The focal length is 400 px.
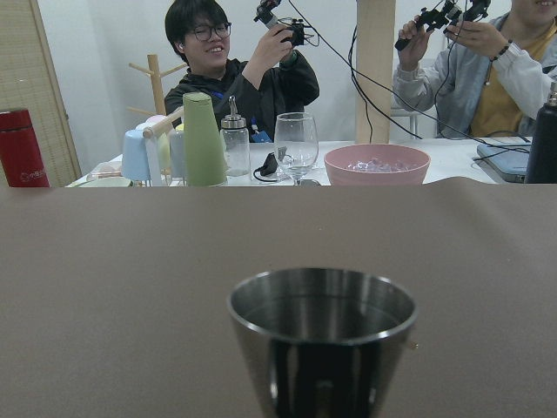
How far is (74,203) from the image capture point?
2.005 ft

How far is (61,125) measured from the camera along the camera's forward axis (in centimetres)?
177.0

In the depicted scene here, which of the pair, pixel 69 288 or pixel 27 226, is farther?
pixel 27 226

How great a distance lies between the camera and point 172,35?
1243 millimetres

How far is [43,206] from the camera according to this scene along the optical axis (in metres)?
0.602

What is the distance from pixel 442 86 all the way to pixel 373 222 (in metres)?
1.198

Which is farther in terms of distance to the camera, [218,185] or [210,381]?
[218,185]

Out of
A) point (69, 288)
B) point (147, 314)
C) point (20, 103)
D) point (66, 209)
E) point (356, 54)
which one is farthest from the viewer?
point (20, 103)

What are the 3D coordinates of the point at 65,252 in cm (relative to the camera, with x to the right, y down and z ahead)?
(-24.7, 4.7, 46.9)

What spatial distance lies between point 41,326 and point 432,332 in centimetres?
32.5

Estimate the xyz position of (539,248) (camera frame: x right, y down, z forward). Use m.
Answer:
(0.272, 0.039, 0.422)

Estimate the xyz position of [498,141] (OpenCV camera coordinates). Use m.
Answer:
(0.646, -0.206, 1.192)

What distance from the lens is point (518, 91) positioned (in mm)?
1162

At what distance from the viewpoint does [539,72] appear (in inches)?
44.24

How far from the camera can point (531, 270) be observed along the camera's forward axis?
1.267 ft

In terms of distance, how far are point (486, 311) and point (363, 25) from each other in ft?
3.048

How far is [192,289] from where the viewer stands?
0.386m

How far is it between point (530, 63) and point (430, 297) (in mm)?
1072

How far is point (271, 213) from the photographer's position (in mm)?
538

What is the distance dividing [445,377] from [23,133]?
73.0cm

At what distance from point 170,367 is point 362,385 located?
172mm

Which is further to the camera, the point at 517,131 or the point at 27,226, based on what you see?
the point at 517,131

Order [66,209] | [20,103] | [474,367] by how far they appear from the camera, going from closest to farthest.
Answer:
[474,367], [66,209], [20,103]
